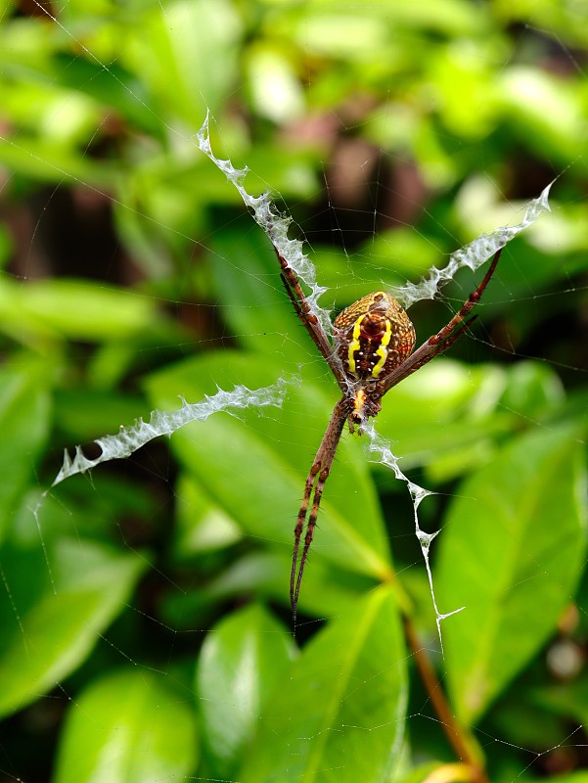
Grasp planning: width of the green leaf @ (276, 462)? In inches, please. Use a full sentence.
A gripper closing on the green leaf @ (276, 462) needs an opening of about 0.8 inches.
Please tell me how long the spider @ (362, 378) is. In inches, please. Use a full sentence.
Judging from the image, the spider @ (362, 378) is about 2.1 inches long.
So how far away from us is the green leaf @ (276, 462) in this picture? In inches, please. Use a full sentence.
From the lens, the green leaf @ (276, 462) is about 5.4 inches away.
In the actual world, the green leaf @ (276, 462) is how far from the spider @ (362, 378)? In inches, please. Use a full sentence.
The Euclidean distance from the green leaf @ (276, 462) to the spider @ (362, 378) measures 0.7 inches.
